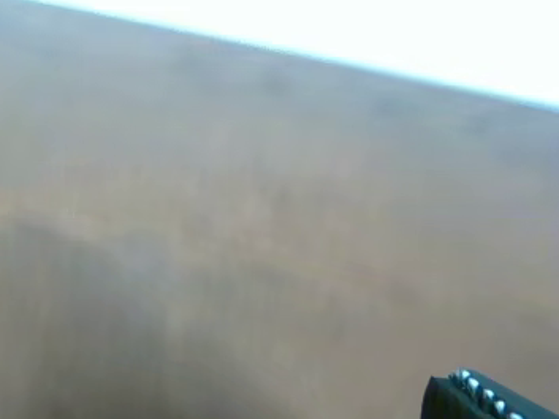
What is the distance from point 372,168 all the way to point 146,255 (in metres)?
0.219

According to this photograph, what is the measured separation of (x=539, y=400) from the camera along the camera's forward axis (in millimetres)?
299

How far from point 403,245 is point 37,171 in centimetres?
25.4

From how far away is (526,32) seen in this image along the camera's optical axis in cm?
59.1

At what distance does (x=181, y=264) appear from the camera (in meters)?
0.298

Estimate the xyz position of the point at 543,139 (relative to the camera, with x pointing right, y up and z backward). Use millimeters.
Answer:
(266, 71, -577)

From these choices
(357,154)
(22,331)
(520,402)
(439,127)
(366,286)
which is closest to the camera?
(520,402)

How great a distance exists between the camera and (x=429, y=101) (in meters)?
0.580

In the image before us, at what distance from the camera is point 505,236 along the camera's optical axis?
0.416 metres

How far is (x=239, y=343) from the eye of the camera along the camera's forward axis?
10.52 inches

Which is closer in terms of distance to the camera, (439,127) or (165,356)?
(165,356)

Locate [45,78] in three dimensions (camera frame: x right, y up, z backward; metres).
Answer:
(-0.199, 0.112, -0.413)

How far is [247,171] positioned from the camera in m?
0.389

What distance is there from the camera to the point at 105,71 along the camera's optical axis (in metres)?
0.449

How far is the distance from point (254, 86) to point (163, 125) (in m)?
0.128

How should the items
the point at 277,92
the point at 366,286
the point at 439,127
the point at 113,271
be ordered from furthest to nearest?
1. the point at 439,127
2. the point at 277,92
3. the point at 366,286
4. the point at 113,271

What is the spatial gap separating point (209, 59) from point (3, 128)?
9.37 inches

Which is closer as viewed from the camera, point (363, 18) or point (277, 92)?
point (277, 92)

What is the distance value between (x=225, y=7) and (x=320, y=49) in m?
0.115

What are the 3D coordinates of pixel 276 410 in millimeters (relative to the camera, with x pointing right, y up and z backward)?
(-2, -96, -245)

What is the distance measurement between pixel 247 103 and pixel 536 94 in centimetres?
35.9

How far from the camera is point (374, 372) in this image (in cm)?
28.1

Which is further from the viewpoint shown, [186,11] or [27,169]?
[186,11]
